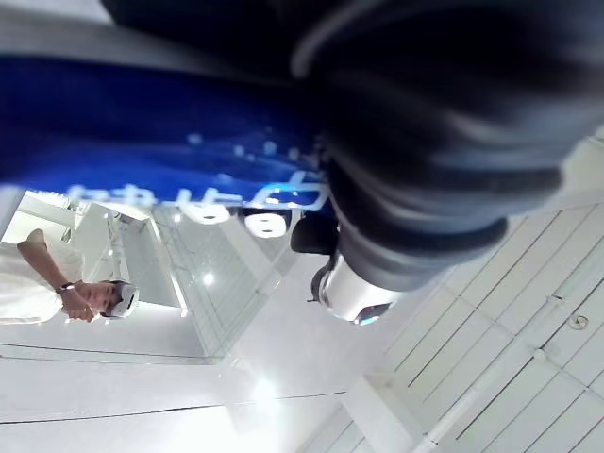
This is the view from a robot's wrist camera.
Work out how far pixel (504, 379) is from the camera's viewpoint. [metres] That's 1.797 metres.
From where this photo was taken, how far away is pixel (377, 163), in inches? 2.7 inches or so.
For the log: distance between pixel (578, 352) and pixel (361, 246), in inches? 88.9 inches
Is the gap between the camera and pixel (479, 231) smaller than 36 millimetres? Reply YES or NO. NO
